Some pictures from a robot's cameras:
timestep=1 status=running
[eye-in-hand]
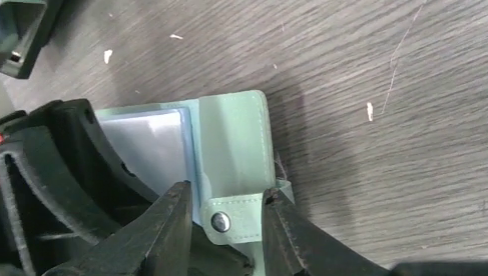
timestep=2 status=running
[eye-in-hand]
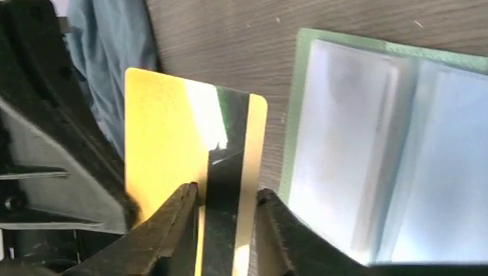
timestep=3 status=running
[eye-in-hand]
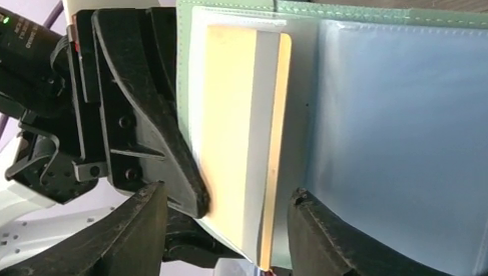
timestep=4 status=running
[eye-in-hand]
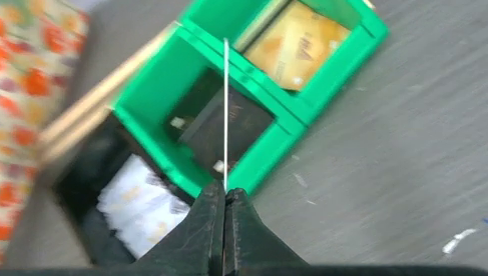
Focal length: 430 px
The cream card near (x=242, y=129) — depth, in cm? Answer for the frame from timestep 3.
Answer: 15.6 centimetres.
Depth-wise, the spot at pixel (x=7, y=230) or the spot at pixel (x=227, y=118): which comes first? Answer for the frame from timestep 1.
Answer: The spot at pixel (x=7, y=230).
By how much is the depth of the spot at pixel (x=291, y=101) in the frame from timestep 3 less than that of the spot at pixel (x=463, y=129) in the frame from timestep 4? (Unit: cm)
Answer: 24.1 centimetres.
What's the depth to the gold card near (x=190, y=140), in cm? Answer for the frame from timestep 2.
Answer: 14.1 centimetres.
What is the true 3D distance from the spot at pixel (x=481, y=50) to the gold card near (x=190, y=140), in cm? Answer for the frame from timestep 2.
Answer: 10.5 centimetres.
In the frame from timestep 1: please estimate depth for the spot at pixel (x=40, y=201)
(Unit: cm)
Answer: 15.4 centimetres.
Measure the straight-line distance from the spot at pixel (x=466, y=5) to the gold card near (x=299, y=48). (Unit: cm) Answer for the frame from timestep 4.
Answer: 16.5 centimetres.
